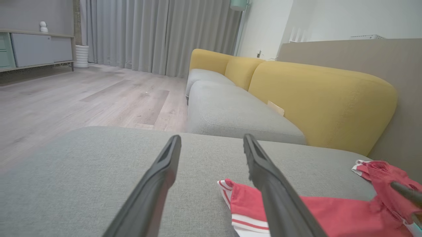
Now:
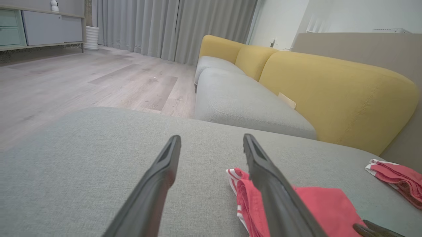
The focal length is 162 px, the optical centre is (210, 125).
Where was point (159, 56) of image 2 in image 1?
[150, 71]
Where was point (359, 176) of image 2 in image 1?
[346, 178]
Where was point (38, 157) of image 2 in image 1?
[33, 181]
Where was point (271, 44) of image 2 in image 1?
[258, 55]
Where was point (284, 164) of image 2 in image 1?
hidden
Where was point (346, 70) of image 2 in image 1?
[327, 77]
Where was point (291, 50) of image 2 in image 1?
[277, 59]
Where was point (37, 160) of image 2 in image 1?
[32, 184]
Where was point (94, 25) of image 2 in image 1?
[84, 43]
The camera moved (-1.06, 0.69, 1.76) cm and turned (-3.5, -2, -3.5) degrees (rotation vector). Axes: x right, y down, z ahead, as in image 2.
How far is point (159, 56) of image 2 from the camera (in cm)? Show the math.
In image 1: (150, 71)
Lens distortion: small
Corrected for the turn = (150, 71) rotated by (3.5, 2, 3.5) degrees = (159, 57)
Shift in y = 57 - 56 = 1 px, too small to triangulate
Depth by eye: about 354.6 cm
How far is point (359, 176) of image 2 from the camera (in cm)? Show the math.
In image 1: (346, 178)
Lens distortion: too large to triangulate
Depth by eye: about 38.3 cm
